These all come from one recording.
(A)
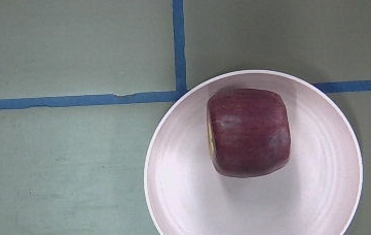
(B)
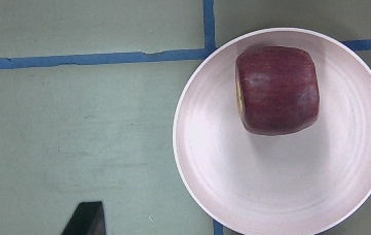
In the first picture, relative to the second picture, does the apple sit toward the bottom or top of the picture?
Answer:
Bottom.
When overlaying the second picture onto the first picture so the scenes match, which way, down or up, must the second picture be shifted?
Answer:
Down.
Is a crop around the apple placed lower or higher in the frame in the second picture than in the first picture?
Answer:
Higher.
